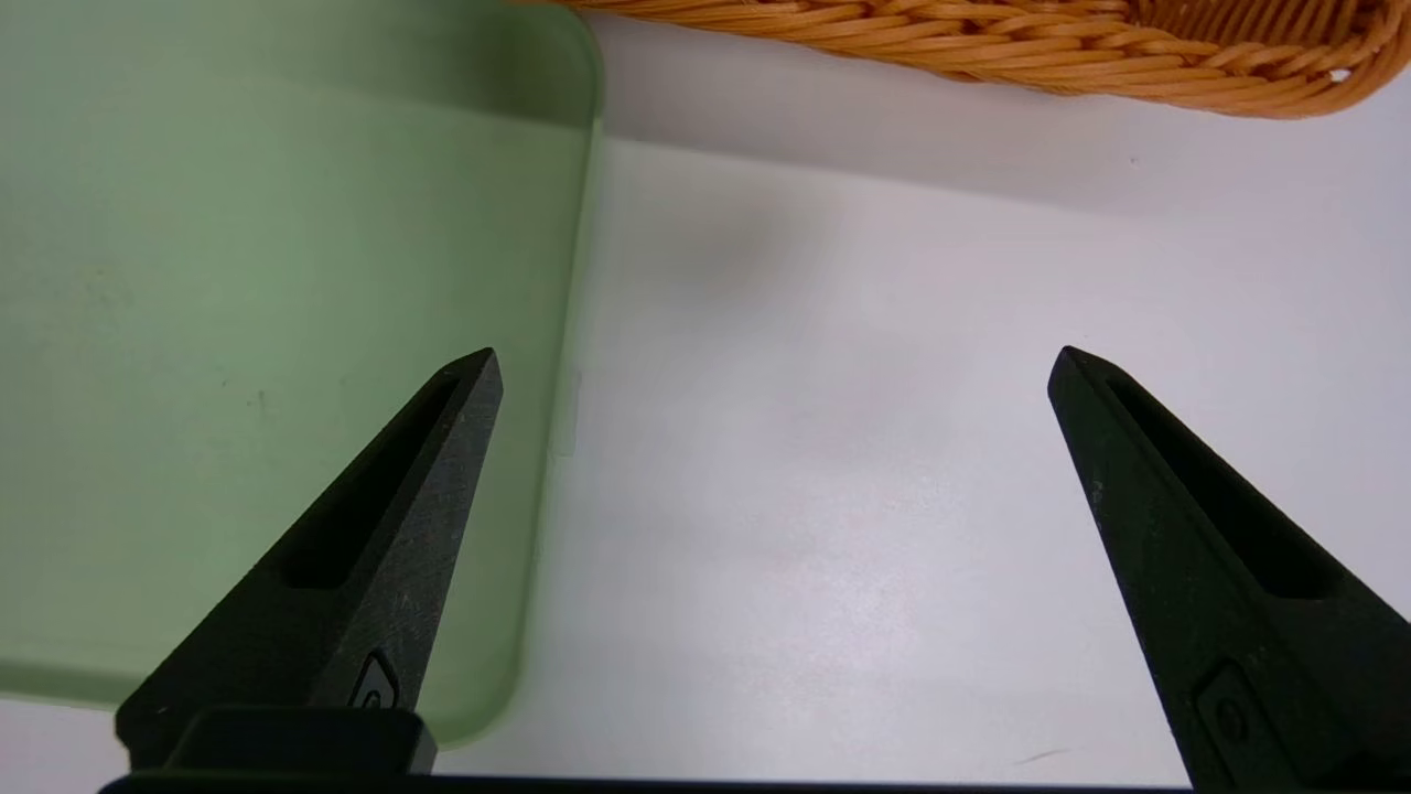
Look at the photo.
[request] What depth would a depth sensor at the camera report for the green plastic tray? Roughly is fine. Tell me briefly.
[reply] Relative to the camera, the green plastic tray sits at a depth of 25 cm.
